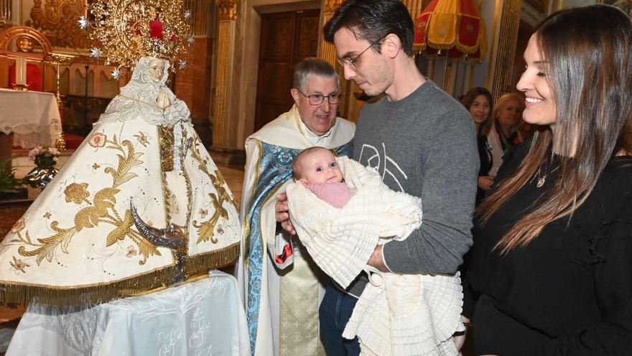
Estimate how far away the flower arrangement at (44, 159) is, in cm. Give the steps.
Endpoints: (28, 154), (60, 154)
Real size ≈ 29.0 cm
Apparent size = 60 − 28 = 32 px
Focal length ≈ 470 px
Distance = focal length × real size ÷ apparent size = 470 × 29.0 ÷ 32 = 425.9 cm
